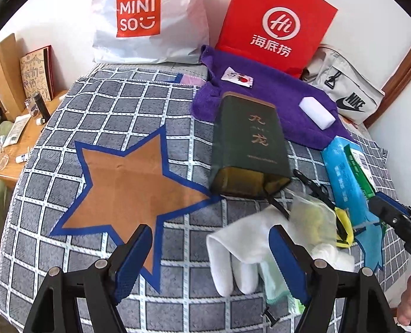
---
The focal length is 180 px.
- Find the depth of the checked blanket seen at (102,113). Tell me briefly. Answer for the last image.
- Approximately 23.8 cm.
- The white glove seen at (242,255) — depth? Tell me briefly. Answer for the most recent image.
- About 15.0 cm from the camera.
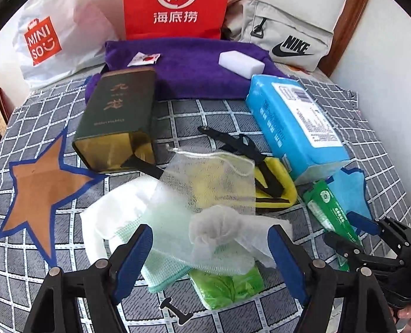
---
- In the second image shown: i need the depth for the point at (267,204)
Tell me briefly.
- Looks like 15.2 cm.
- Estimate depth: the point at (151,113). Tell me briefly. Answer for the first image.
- Approximately 25.4 cm.
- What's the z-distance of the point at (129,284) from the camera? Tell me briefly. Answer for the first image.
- Depth: 6.8 cm.
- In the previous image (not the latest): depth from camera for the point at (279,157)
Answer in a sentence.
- I'd estimate 17.8 cm.
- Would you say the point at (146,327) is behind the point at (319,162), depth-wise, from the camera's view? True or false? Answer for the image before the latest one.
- false
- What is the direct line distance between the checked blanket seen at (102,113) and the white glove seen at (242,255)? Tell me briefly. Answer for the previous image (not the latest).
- roughly 26.9 cm
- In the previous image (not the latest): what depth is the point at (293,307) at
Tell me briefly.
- 14.0 cm or so.
